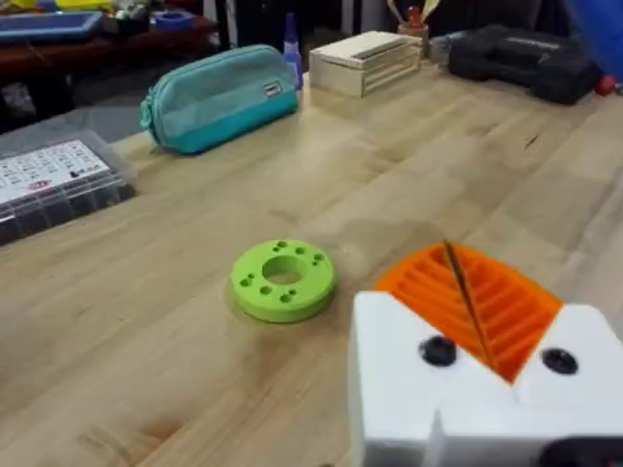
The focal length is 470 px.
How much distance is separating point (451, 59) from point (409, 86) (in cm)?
10.6

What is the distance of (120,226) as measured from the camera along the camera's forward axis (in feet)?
1.618

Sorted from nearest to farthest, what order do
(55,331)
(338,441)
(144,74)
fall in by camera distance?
(338,441) < (55,331) < (144,74)

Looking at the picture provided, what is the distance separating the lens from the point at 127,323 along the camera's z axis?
386 mm

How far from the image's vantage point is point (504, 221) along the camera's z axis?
1.629 feet

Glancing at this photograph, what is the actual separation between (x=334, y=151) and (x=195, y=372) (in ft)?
1.208

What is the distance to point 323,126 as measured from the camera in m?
0.686

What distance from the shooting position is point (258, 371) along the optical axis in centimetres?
34.7

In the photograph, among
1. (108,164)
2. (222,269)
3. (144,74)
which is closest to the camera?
(222,269)

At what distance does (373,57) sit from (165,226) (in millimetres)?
471

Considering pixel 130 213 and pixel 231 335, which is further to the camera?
pixel 130 213

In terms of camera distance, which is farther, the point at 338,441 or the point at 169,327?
the point at 169,327

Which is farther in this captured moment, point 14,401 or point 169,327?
point 169,327

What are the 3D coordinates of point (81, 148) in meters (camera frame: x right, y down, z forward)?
(-0.265, -0.098, 0.558)

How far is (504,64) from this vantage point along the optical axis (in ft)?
2.614

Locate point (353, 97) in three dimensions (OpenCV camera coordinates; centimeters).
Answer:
(7.0, -22.2, 77.2)

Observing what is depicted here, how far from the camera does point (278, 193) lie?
541 mm

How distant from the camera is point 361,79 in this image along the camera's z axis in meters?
0.757

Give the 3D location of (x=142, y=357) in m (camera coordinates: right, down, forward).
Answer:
(-0.127, 0.093, 0.360)

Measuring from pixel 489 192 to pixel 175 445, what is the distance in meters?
0.420

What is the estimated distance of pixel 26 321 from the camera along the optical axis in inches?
15.38

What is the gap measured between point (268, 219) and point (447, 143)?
293 millimetres

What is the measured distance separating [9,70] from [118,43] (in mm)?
293
